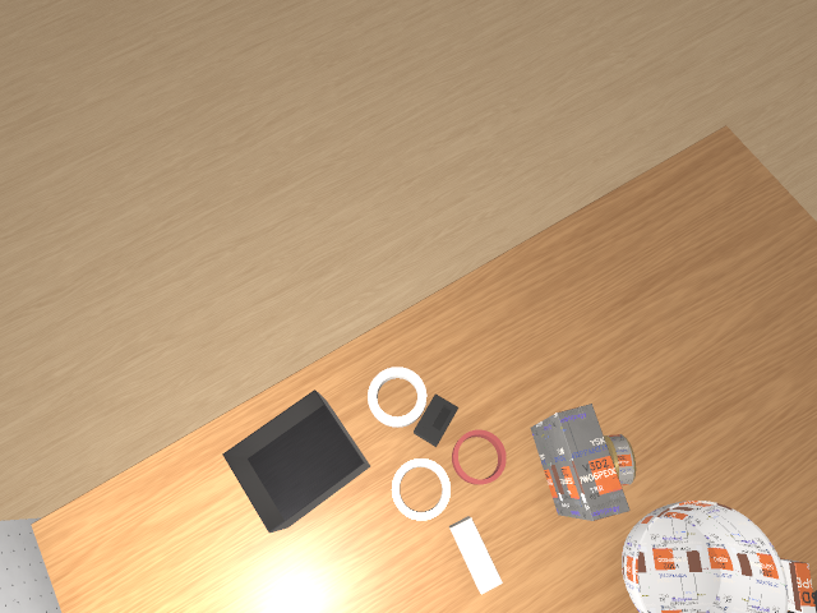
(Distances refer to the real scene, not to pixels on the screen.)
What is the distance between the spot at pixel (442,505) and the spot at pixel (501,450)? Approximately 0.138 m
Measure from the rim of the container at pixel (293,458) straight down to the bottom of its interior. Approximately 0.129 m
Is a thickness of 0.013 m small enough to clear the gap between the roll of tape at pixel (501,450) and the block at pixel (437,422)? Yes
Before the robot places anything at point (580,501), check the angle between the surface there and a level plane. Approximately 89 degrees
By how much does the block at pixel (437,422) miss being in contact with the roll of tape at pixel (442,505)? Approximately 0.027 m
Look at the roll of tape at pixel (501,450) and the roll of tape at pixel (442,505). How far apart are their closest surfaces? Approximately 0.019 m
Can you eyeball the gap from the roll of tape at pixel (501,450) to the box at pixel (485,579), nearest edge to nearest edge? Approximately 0.054 m
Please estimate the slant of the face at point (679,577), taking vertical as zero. Approximately 90 degrees
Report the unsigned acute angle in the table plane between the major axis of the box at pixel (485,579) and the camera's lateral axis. Approximately 65 degrees
